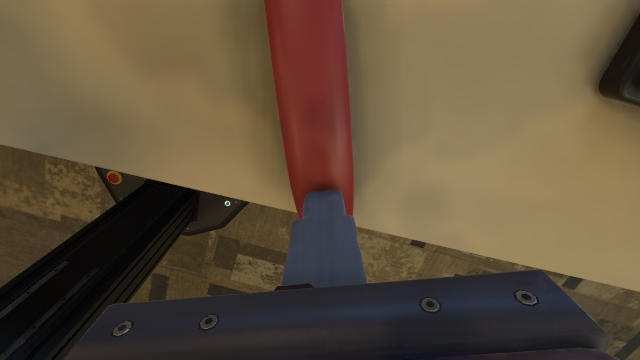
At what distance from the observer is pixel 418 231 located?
0.220 meters

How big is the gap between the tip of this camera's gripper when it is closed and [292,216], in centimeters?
118.6

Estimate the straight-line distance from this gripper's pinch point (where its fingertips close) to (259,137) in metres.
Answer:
0.066

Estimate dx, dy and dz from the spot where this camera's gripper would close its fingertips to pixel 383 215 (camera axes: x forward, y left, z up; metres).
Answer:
(0.051, -0.043, -0.011)

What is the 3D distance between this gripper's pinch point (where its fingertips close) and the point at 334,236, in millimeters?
47

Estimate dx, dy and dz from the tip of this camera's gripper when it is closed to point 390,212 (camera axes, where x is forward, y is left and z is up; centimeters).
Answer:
(5.1, -4.8, -0.9)

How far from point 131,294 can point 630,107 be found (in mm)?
867

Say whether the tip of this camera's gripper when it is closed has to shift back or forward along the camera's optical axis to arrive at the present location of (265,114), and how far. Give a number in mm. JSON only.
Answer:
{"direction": "forward", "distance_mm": 24}

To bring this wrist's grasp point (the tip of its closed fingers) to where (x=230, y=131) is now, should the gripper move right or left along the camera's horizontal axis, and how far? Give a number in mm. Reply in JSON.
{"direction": "left", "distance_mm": 60}

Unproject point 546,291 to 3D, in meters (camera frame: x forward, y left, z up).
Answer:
(0.066, -0.050, -0.025)

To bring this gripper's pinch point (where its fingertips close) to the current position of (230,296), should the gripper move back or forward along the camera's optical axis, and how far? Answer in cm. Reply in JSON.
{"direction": "back", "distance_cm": 8.8}

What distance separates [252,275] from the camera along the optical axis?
146.0 centimetres

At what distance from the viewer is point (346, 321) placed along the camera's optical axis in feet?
0.212

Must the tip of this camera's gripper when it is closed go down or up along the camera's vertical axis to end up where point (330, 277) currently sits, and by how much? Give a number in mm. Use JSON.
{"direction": "down", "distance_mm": 17}

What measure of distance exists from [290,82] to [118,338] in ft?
0.360

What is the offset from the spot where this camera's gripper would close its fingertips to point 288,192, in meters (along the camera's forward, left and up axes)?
(0.044, 0.025, 0.006)

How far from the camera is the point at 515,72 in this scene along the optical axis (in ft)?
0.582

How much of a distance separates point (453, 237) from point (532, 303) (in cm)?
16.9

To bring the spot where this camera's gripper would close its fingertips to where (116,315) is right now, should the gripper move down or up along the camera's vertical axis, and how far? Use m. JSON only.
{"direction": "down", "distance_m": 0.019}

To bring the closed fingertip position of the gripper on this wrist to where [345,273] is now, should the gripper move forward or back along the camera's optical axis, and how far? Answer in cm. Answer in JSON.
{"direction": "back", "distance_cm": 6.7}
